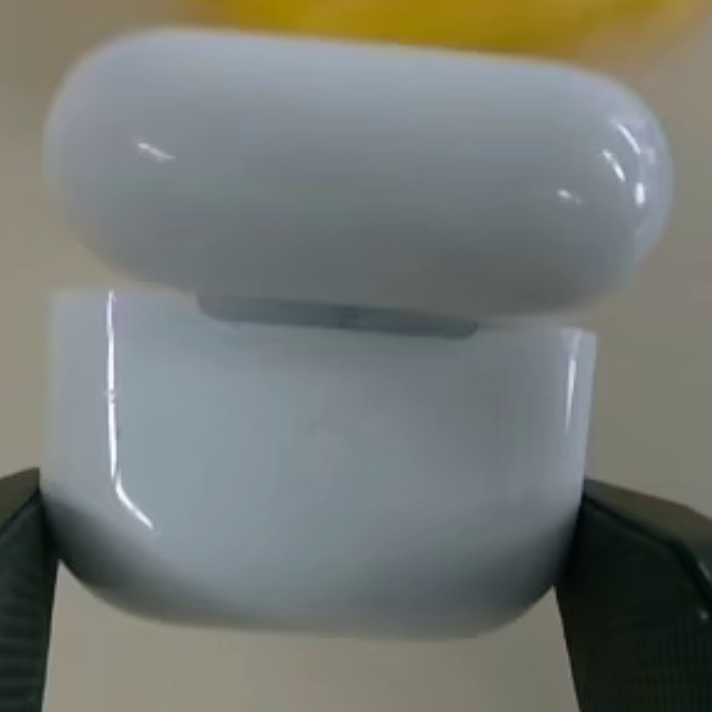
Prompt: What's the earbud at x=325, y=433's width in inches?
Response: 1.9 inches

